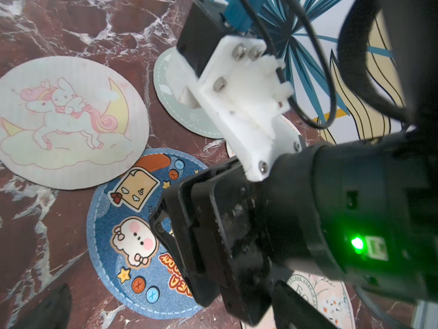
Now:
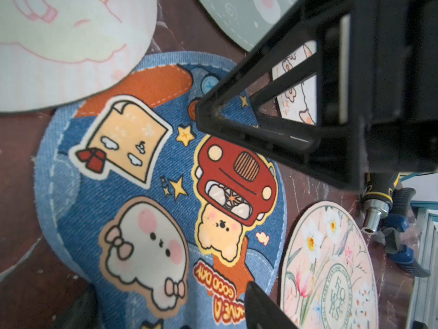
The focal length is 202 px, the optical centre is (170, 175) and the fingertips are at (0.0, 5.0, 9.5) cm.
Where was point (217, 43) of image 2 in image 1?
[186, 137]
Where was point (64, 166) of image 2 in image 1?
[105, 198]
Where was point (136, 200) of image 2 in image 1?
[130, 217]
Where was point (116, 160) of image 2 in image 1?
[126, 198]
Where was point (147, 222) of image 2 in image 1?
[133, 227]
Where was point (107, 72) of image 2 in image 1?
[124, 165]
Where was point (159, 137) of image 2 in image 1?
[152, 186]
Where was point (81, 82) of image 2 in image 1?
[112, 171]
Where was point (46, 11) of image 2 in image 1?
[99, 144]
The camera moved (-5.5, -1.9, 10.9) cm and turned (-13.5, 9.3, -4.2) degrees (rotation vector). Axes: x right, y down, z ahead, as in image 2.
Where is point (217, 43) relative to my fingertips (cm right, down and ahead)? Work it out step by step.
Match in image 1: (186, 137)
Lens distortion: small
Without the rotation = (186, 137) rotated by (13.5, -9.3, 4.2) degrees = (158, 85)
Parallax in x = 158 - 217 = -59 px
Pixels from centre = 158 - 170 = -12 px
Depth = (focal length * move right - pixels from centre * move ahead) / parallax = (202 * (-5.5) - (-12) * 10.9) / (-59) = (-1111 - (-130.8)) / (-59) = -980.2 / (-59) = 16.6 cm
Right of the camera ≈ 3.9 cm
Down from the camera ≈ -10.2 cm
Offset = (right, down, depth) - fingertips = (3.9, -10.2, 16.6) - (0.0, 5.0, 9.5) = (3.9, -15.2, 7.1) cm
Would closing now pinch that exact spot? no
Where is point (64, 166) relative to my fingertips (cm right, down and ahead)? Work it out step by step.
Match in image 1: (105, 198)
Lens distortion: small, but non-square pixels can throw off triangulation
Depth ≈ 9.6 cm
Right of the camera = (x - centre x) * depth / focal length = (64 - 170) * 9.6 / 202 = -5.0 cm
Down from the camera = (y - centre y) * depth / focal length = (166 - 175) * 9.6 / 202 = -0.4 cm
Offset = (right, down, depth) - fingertips = (-5.0, -0.4, 9.6) - (0.0, 5.0, 9.5) = (-5.0, -5.4, 0.1) cm
Would closing now pinch that exact spot? no
